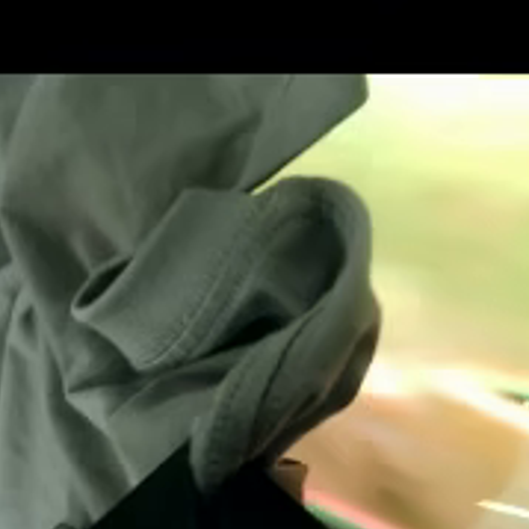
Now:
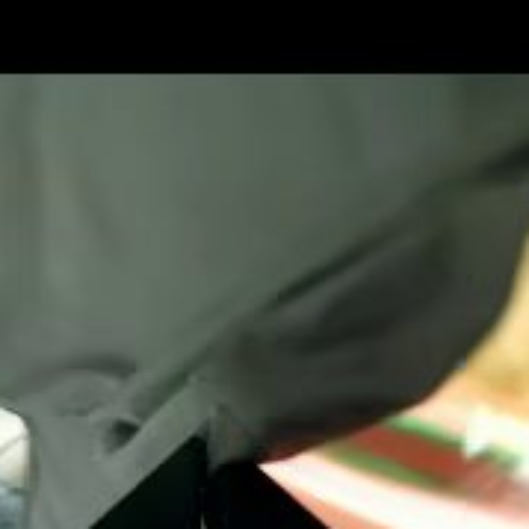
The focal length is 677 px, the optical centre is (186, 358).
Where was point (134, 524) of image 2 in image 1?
on the gripper
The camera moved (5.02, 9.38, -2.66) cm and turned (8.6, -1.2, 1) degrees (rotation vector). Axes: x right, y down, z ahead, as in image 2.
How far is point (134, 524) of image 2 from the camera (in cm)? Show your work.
In image 1: it moves with the camera, so can't triangulate
Depth by eye ~ 11.6 cm
